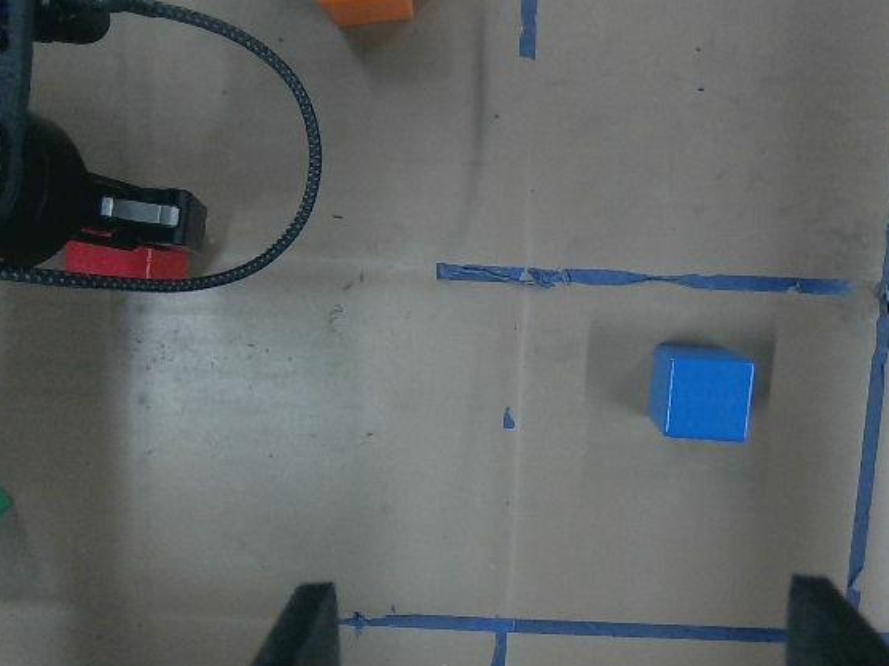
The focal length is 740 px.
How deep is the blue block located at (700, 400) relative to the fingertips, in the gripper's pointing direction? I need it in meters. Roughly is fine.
0.27

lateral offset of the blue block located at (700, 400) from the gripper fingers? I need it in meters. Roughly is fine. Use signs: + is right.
0.10

